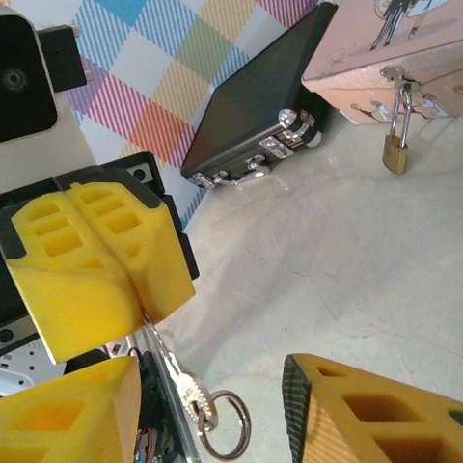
Prompt: Is the brass padlock seen at [395, 147] right of the gripper or left of it?
Response: right

Prompt: Is the pink tin seen at [450, 48] right of the gripper or left of it?
Response: right

Prompt: up or down in the picture so the gripper points at the pink tin seen at [450, 48]
Response: up

Prompt: How far must the end effector move forward until its tips are level with the pink tin seen at [450, 48]? (in inches)
Response: 8.6

